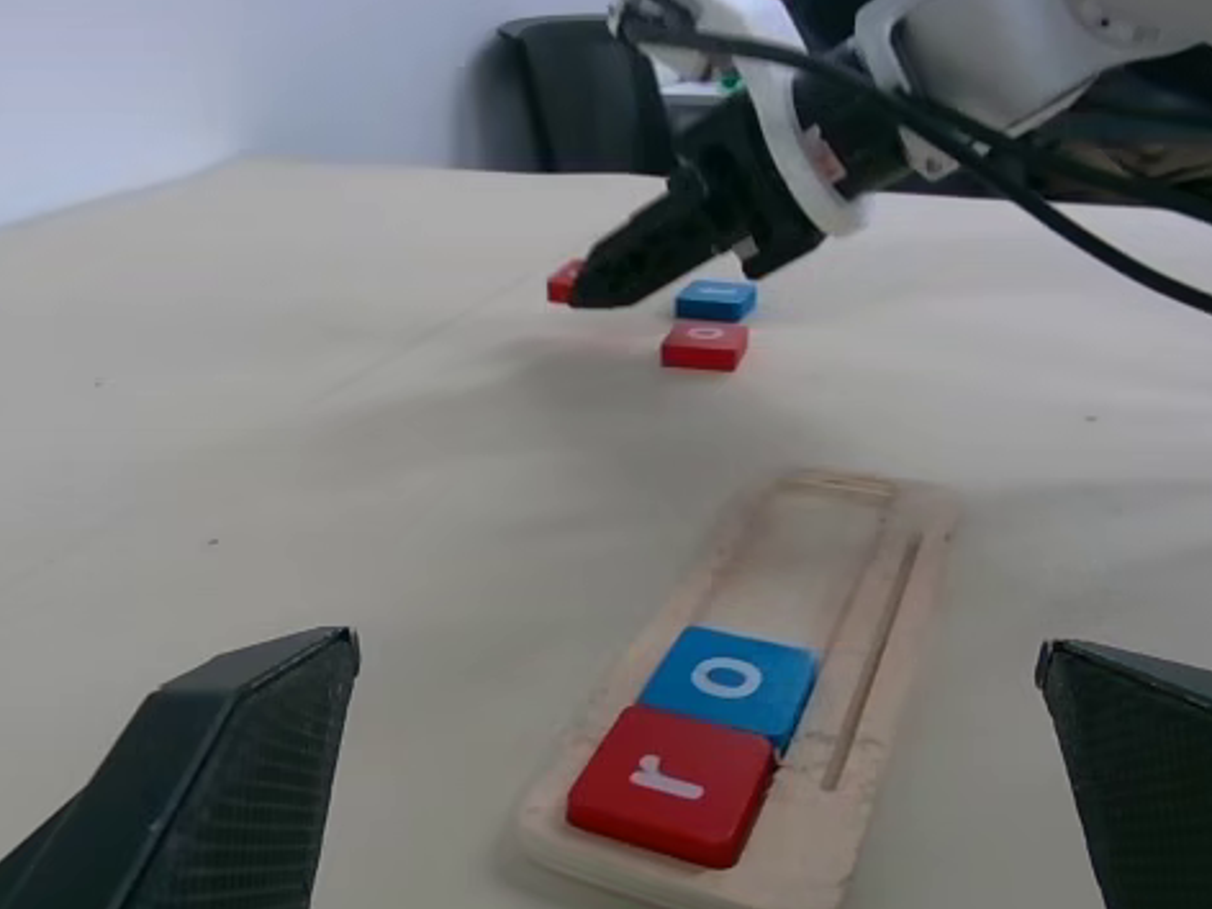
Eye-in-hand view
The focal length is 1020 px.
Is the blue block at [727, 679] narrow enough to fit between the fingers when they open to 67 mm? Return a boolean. True
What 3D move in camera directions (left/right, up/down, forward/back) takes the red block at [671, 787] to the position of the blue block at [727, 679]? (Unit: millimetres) Right by 12 mm, then up by 17 mm, then forward by 25 mm
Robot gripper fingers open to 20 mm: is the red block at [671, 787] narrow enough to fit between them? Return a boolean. False
